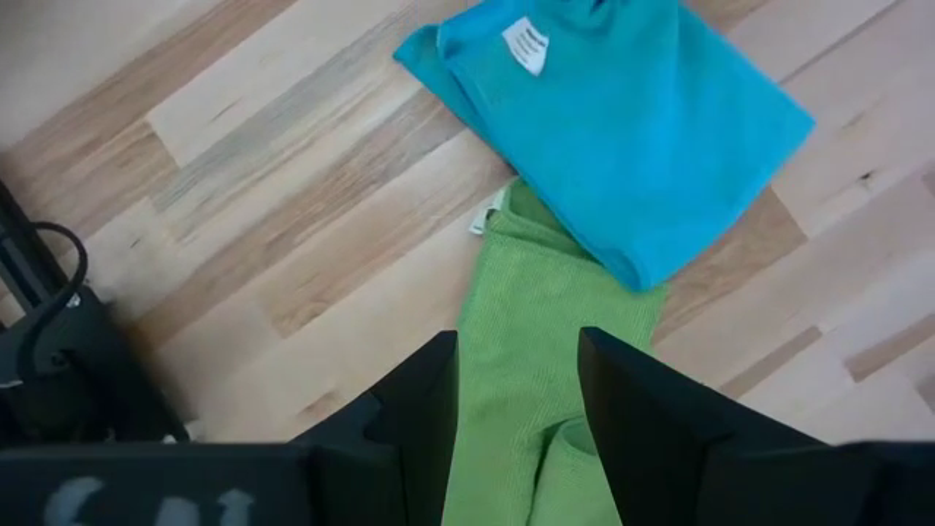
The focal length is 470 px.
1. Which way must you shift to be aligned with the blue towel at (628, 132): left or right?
right
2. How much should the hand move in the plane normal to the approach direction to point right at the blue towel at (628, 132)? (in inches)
right: 3.3in; up: 1.4in
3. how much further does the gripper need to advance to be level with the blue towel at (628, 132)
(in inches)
approx. 7.8in
